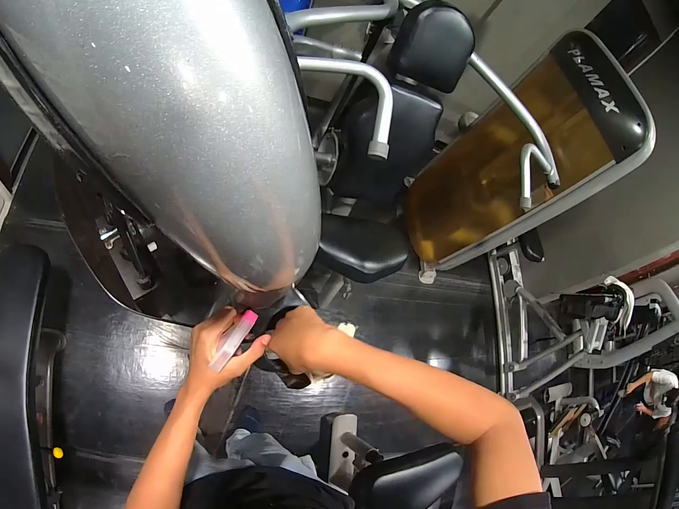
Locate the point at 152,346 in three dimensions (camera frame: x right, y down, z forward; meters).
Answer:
(-0.746, 0.381, 1.162)

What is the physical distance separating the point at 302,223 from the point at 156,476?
1.170 feet

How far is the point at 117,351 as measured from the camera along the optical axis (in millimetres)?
1072

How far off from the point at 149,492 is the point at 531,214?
1468 millimetres

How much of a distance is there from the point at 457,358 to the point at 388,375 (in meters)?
1.781

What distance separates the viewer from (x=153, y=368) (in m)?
1.129

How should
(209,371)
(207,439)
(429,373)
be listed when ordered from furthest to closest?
1. (207,439)
2. (209,371)
3. (429,373)

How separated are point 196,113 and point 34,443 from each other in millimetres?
1051

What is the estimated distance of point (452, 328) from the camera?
1.923 m

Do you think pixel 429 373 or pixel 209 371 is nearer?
pixel 429 373

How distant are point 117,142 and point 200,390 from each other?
35.6 cm

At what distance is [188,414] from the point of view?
1.169ft

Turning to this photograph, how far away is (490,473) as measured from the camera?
248mm

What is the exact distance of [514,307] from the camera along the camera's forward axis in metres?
1.936

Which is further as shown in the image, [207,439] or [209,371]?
[207,439]

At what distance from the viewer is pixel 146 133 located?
0.368 feet

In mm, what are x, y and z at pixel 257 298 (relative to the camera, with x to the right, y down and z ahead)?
(-104, 56, 411)

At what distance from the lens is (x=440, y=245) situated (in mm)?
1838

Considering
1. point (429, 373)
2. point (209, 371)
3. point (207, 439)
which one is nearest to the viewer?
point (429, 373)

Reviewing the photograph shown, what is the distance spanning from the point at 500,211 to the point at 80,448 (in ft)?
7.525

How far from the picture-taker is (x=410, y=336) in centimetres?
175.3

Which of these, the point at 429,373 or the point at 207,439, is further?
the point at 207,439

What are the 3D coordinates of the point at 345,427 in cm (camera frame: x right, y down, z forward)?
(5.6, 74.9, 131.6)
